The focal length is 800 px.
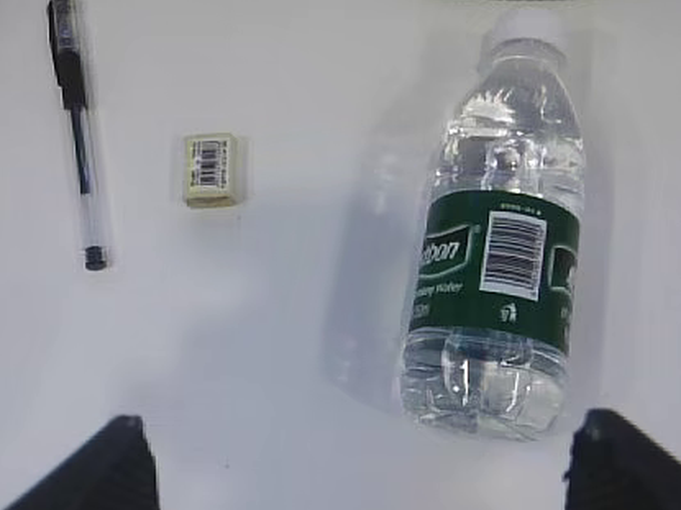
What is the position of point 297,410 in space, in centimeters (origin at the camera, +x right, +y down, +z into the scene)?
(-1.8, 6.4, 33.1)

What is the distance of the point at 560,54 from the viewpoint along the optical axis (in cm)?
33.6

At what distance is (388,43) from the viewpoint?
390 millimetres

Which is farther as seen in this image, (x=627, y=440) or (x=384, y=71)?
(x=384, y=71)

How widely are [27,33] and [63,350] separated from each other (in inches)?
6.62

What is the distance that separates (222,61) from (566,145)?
17.5 centimetres

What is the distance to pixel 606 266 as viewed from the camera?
339mm

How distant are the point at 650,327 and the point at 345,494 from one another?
142 millimetres

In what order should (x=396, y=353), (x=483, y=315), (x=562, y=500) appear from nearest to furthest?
(x=483, y=315) < (x=562, y=500) < (x=396, y=353)

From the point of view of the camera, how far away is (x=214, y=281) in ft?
1.165

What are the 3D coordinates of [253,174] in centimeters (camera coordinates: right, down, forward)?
(-4.0, -3.7, 37.2)

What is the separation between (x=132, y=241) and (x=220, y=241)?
0.040 metres

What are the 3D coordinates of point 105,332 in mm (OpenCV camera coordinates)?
(-101, 33, 352)

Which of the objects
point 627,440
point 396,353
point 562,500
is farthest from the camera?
point 396,353

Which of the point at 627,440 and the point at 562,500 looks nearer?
the point at 627,440

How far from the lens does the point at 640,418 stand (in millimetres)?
316

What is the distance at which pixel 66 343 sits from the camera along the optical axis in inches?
13.84

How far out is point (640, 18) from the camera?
1.250 ft

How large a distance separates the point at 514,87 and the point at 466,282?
0.297ft

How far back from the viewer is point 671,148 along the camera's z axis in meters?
0.356

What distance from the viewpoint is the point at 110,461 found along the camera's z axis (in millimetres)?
101

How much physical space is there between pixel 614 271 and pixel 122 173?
0.226 metres

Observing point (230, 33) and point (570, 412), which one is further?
point (230, 33)
